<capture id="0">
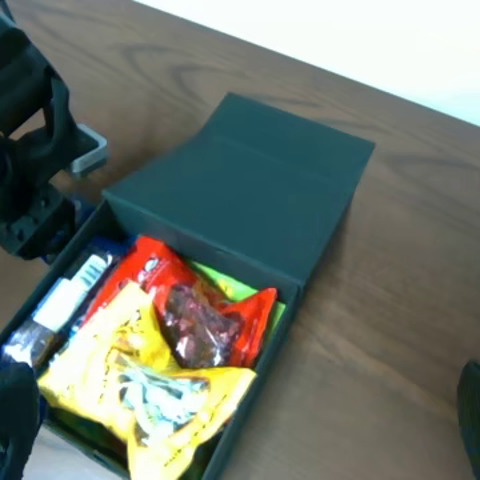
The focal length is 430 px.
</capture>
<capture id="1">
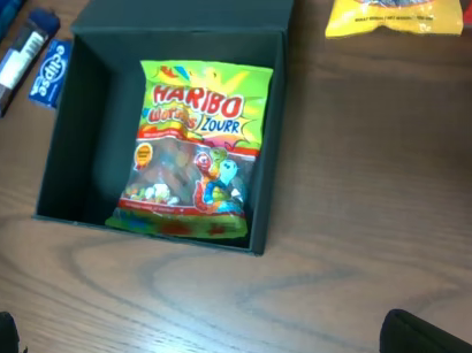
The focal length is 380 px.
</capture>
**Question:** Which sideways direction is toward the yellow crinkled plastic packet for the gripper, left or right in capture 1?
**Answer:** right

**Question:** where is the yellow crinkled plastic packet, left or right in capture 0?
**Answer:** left

